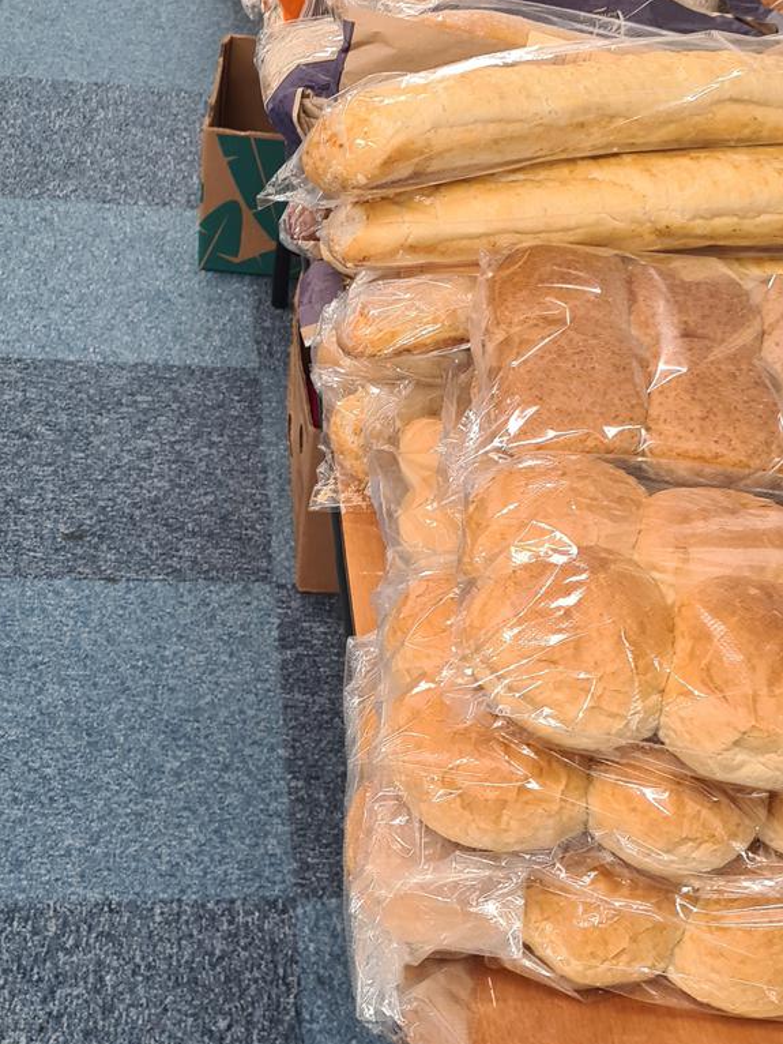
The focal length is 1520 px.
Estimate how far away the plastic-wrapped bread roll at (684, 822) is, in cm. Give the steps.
Edge pixels: (589, 771), (749, 848)
Physical size ≈ 8.9 cm
Apparent size = √((749 − 589)² + (848 − 771)²) = 178 px
Depth = focal length × physical size ÷ apparent size = 1520 × 8.9 ÷ 178 = 76.0 cm
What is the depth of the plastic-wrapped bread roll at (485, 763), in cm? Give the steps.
Edge pixels: (387, 723), (585, 827)
Physical size ≈ 11.3 cm
Apparent size = √((585 − 387)² + (827 − 723)²) = 224 px
Depth = focal length × physical size ÷ apparent size = 1520 × 11.3 ÷ 224 = 76.7 cm
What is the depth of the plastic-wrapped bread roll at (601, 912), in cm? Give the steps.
Edge pixels: (522, 919), (681, 919)
Physical size ≈ 8.1 cm
Apparent size = 681 − 522 = 159 px
Depth = focal length × physical size ÷ apparent size = 1520 × 8.1 ÷ 159 = 77.4 cm
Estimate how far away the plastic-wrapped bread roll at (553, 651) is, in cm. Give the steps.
Edge pixels: (459, 653), (672, 653)
Physical size ≈ 10.5 cm
Apparent size = 672 − 459 = 213 px
Depth = focal length × physical size ÷ apparent size = 1520 × 10.5 ÷ 213 = 74.9 cm
